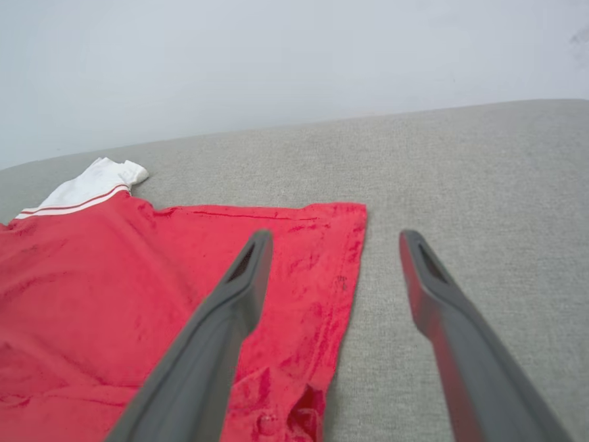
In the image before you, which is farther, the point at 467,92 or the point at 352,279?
the point at 467,92

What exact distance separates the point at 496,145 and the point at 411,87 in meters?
0.294

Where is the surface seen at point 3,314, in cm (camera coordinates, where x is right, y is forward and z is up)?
(-25.7, 30.1, -8.2)

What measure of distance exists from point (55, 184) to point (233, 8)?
38.8 cm

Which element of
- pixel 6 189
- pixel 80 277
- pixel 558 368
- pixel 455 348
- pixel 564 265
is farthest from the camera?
pixel 6 189

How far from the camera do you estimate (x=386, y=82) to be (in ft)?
1.852

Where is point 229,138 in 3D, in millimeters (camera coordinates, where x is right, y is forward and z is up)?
(-95, 484, 122)

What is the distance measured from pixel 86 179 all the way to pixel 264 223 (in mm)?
304

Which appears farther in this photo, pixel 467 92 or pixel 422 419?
pixel 467 92

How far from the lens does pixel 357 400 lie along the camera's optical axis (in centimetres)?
18.8

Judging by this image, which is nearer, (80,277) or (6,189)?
(80,277)

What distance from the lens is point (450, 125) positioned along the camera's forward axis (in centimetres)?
36.8

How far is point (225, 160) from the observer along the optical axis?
0.421 m

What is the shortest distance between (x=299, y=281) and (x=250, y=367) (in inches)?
2.71

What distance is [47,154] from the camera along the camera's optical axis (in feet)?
2.821

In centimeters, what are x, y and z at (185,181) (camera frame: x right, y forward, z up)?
(-12.9, 39.9, 4.8)

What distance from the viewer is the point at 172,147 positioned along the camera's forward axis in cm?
50.0

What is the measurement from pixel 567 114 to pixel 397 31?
0.294m

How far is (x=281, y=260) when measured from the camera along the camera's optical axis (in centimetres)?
26.6

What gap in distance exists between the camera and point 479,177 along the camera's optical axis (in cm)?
28.5

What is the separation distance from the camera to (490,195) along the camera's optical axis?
26.7 centimetres

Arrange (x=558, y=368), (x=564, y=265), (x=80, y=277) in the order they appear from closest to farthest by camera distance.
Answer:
1. (x=558, y=368)
2. (x=564, y=265)
3. (x=80, y=277)

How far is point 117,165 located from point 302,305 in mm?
354
